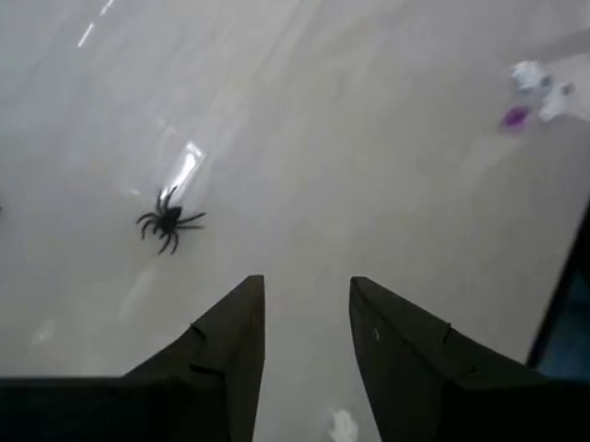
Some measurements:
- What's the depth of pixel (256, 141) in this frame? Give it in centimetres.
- Roughly 22.7 centimetres.
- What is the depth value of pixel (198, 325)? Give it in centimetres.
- About 7.5 centimetres.
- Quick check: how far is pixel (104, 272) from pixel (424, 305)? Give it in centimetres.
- Best guess: 21.9 centimetres.
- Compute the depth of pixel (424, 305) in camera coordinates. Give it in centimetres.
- Estimated at 30.1 centimetres.
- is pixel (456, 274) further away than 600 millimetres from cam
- Nope.
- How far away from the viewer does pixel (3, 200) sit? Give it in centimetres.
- About 17.1 centimetres.
